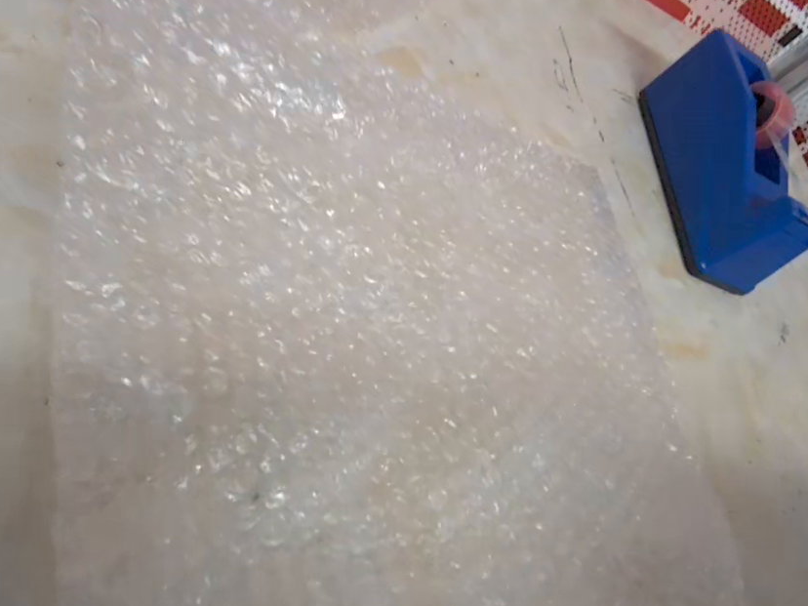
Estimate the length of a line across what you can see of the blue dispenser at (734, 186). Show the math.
Real size ≈ 15.4 cm
Edges: (684, 56), (768, 275)
Apparent size = sqrt((768 - 684)^2 + (275 - 56)^2) = 235 px
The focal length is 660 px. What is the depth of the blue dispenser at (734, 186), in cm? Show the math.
Distance from the camera = focal length * real size / apparent size = 660 * 15.4 / 235 = 43.3 cm
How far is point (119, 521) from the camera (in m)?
0.177
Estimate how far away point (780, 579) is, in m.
0.346
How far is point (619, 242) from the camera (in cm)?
37.7
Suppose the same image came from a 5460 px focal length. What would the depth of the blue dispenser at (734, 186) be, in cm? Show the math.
Distance from the camera = focal length * real size / apparent size = 5460 * 15.4 / 235 = 357.8 cm
